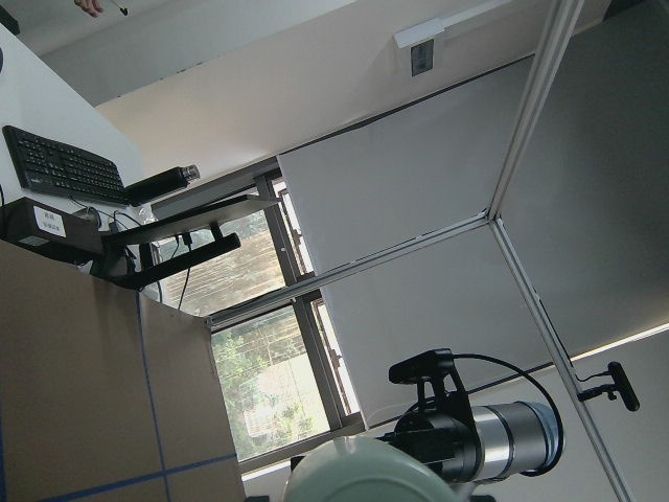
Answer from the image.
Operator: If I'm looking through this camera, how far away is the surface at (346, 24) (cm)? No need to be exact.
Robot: 229
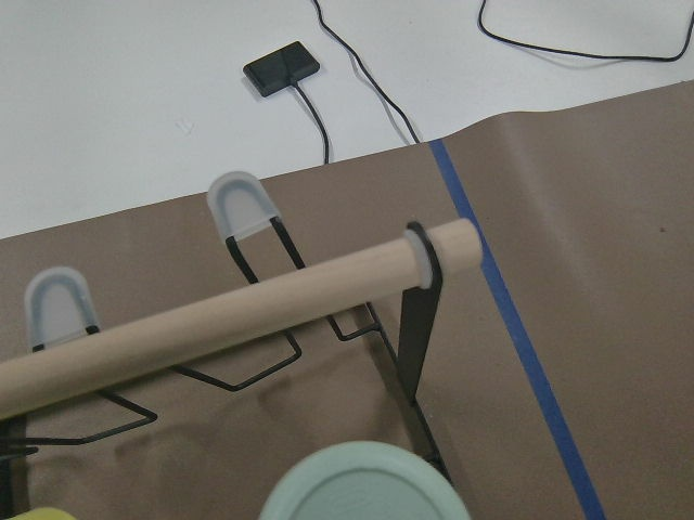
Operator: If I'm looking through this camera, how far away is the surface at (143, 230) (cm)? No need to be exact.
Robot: 36
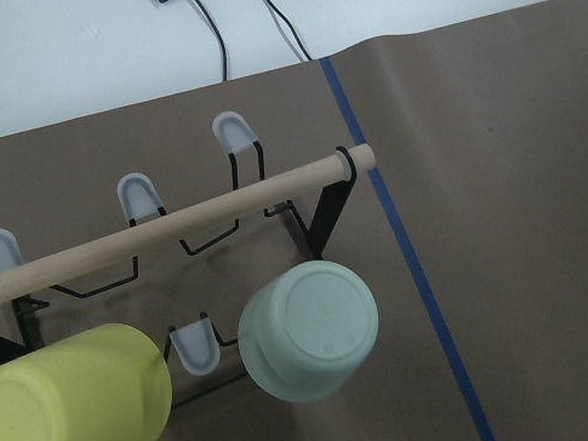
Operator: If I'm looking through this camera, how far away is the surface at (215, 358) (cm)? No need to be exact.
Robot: 30
